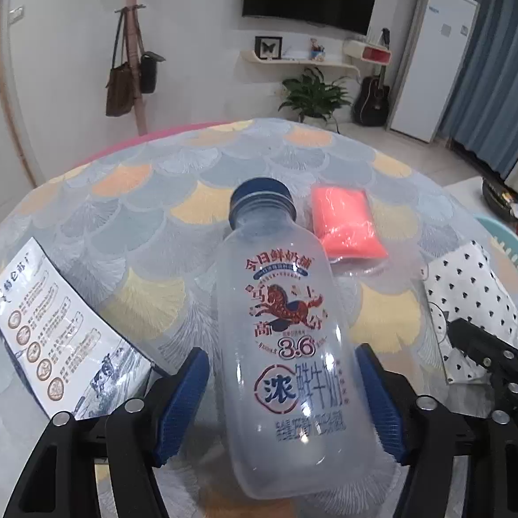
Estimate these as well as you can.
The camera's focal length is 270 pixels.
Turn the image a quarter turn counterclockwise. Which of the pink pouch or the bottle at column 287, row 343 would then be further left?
The pink pouch.
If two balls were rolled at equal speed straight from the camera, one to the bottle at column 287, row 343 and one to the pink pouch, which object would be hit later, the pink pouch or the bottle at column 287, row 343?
The pink pouch.
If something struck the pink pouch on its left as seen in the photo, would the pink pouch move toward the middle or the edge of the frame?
The edge.
